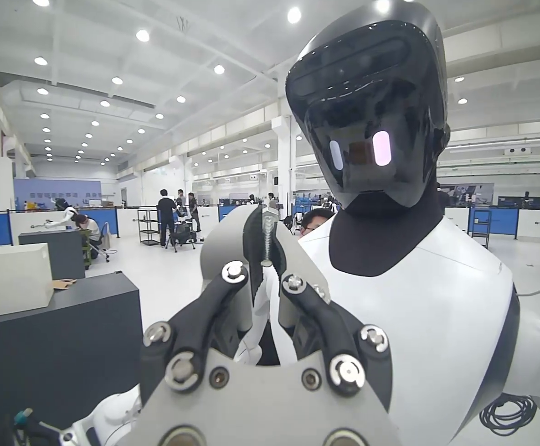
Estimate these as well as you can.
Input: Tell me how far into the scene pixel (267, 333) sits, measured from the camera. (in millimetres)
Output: Close to 606 millimetres.
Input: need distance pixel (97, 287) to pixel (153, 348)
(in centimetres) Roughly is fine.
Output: Roughly 127 centimetres.
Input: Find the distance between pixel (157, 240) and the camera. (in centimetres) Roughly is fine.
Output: 594 centimetres or so.
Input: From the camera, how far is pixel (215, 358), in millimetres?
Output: Roughly 63 millimetres from the viewpoint.
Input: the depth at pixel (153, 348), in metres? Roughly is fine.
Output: That's 0.07 metres.
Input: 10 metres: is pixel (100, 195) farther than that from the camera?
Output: No.
